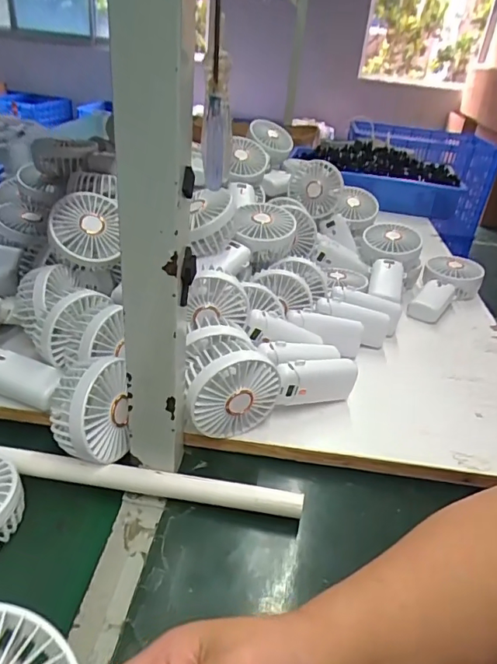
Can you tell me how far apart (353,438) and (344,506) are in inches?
2.60

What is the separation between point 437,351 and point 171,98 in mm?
491

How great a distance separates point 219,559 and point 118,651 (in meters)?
0.092

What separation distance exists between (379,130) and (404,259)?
1.953m

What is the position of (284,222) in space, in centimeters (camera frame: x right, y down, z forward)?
(4.5, -13.7, 61.4)

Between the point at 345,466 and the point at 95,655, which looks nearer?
the point at 95,655

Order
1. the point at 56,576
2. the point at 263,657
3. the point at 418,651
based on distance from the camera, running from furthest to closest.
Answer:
the point at 56,576 > the point at 418,651 > the point at 263,657

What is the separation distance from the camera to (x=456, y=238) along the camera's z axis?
232.1 cm

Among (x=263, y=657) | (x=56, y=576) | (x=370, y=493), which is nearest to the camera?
(x=263, y=657)

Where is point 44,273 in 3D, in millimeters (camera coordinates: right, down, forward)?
(-214, -62, 513)

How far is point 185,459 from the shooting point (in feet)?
1.490

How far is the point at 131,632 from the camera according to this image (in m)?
0.320

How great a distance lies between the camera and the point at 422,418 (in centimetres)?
50.8

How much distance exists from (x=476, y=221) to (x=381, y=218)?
150.6cm

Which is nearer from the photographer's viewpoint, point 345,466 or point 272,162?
point 345,466

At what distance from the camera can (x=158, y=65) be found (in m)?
0.256

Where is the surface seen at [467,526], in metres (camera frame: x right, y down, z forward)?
(0.150, 0.133, 0.333)

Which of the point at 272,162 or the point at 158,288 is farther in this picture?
the point at 272,162

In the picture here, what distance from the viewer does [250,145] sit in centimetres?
78.1

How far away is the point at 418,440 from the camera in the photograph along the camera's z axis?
1.565 feet

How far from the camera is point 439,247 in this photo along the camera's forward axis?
3.498ft

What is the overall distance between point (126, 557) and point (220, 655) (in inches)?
6.41

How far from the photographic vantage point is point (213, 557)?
0.376 metres
